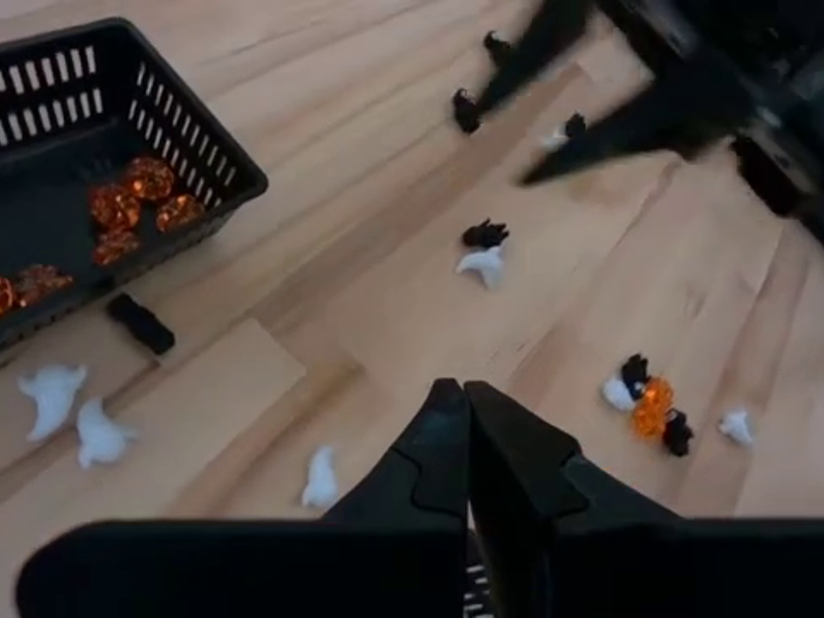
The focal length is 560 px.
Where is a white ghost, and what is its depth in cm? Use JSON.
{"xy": [52, 387], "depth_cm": 23.4}
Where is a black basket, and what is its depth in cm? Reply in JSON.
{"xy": [21, 119], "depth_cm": 26.0}
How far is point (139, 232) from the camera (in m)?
0.28
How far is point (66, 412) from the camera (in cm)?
23.4
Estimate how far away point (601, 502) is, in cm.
6.1
